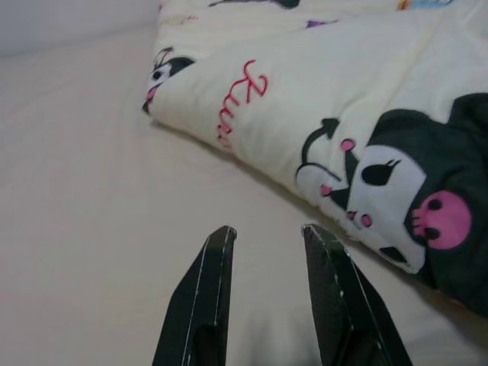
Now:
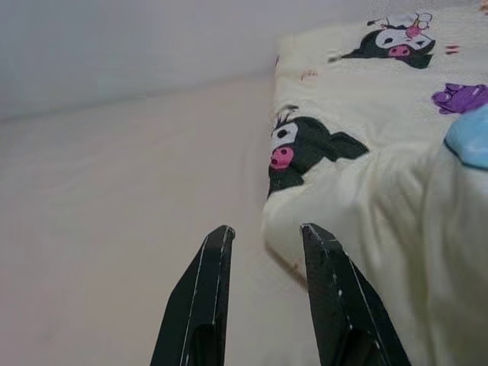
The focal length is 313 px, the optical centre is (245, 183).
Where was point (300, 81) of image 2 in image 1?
[181, 25]
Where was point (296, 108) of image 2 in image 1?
[172, 50]
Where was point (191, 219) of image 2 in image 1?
[67, 171]
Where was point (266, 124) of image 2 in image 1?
[149, 72]
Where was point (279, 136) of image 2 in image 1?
[154, 77]
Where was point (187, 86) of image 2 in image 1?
[63, 39]
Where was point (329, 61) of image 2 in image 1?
[210, 5]
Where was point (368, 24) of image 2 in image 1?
out of view
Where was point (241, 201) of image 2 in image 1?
[120, 147]
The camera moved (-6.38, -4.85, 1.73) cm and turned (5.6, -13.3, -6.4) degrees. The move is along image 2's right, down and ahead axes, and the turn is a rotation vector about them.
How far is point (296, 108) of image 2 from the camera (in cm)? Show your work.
Same point in image 1: (172, 50)
Lens distortion: small
Without the rotation = (172, 50) rotated by (-5.6, 13.3, 6.4) degrees = (260, 84)
Parallax in x = 260 - 296 = -36 px
Pixels from centre = 260 - 245 = 15 px
Depth = (focal length * move right - pixels from centre * move ahead) / parallax = (313 * (-6.38) - 15 * 1.73) / (-36) = (-1996.94 - 25.95) / (-36) = -2022.89 / (-36) = 56.2 cm
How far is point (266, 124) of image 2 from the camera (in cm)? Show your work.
Same point in image 1: (149, 72)
Lens distortion: small
Without the rotation = (149, 72) rotated by (-5.6, 13.3, 6.4) degrees = (236, 104)
Parallax in x = 236 - 266 = -30 px
Pixels from centre = 236 - 245 = -9 px
Depth = (focal length * move right - pixels from centre * move ahead) / parallax = (313 * (-6.38) - (-9) * 1.73) / (-30) = (-1996.94 - (-15.57)) / (-30) = -1981.37 / (-30) = 66.0 cm
